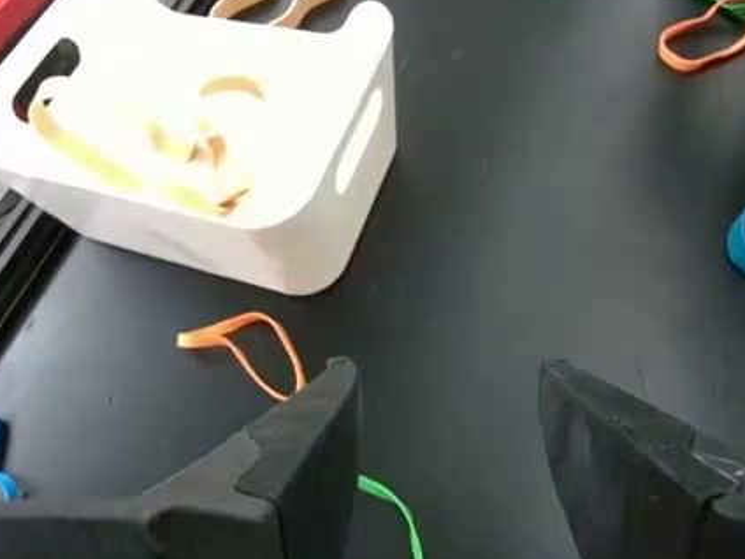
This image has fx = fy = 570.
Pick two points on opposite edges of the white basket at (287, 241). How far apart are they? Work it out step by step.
True size ≈ 21.0 cm
Edge pixels: (5, 58), (388, 163)
Size in the image = √((388 − 5)² + (163 − 58)²) = 397 px
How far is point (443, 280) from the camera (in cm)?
29.5
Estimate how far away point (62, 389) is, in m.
0.295
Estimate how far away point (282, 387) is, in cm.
27.9
